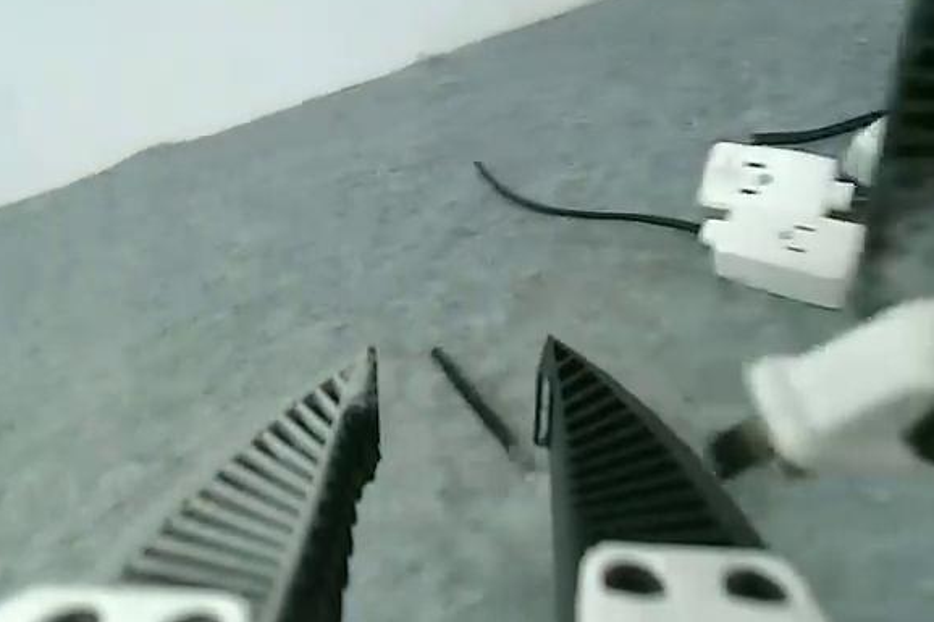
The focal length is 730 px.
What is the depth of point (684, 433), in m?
0.248
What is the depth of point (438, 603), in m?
0.227
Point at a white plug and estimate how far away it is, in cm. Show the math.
Pixel: (778, 254)
Edge pixels: (768, 291), (787, 215)
Apparent size = sqrt((787 - 768)^2 + (291 - 215)^2) = 78 px
True size: about 3.1 cm
Depth = focal length * true size / apparent size = 730 * 3.1 / 78 = 29.0 cm
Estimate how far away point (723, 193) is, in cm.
30.2
